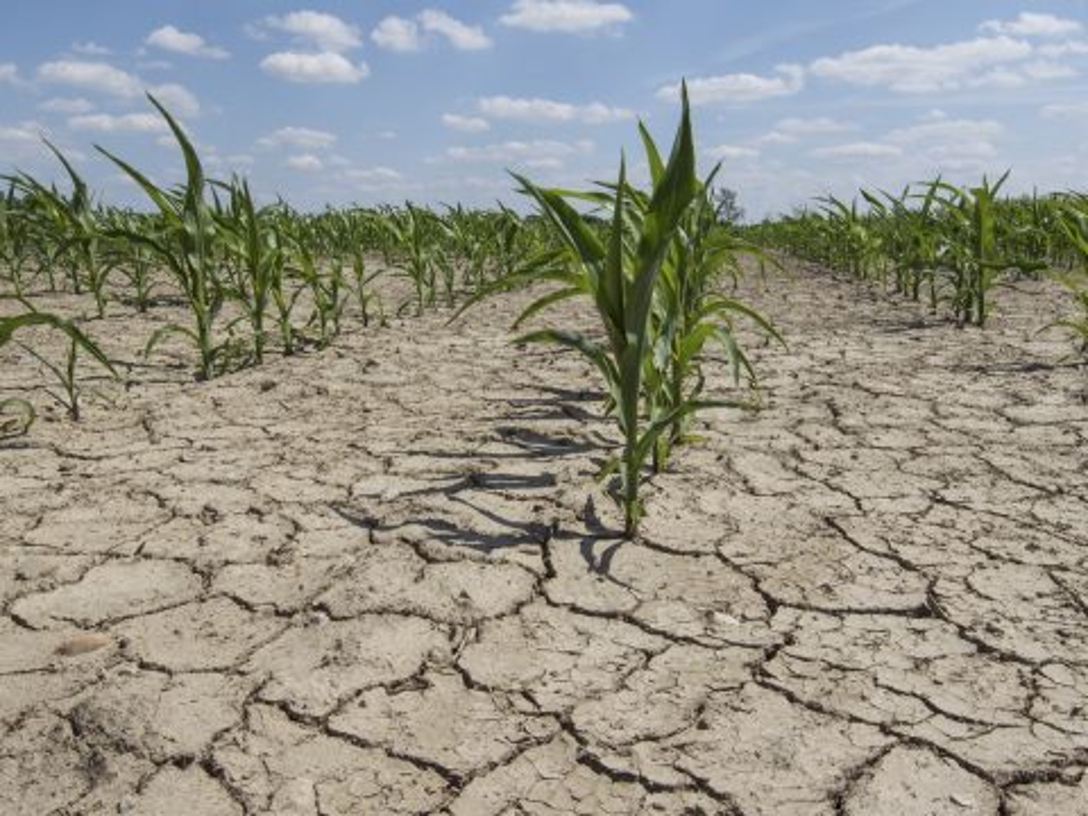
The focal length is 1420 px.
How long does the young corn seedling at <615, 295> measure from end to end?
A: 0.40 meters
B: 0.19 meters
Answer: A
